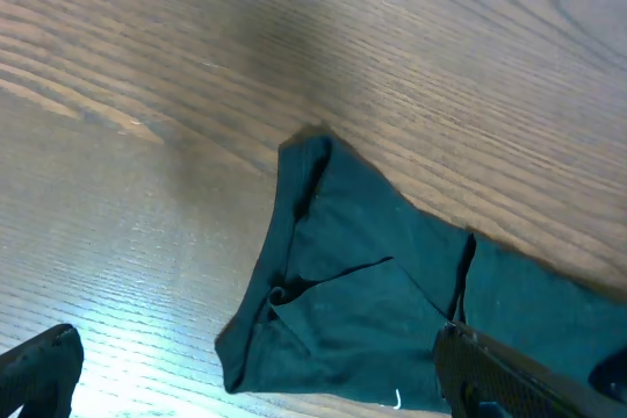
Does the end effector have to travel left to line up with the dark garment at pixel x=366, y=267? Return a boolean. false
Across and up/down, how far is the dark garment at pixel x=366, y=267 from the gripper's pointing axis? 8.4 centimeters to the right, 10.0 centimeters down
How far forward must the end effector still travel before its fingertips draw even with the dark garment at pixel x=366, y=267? 17.7 centimeters
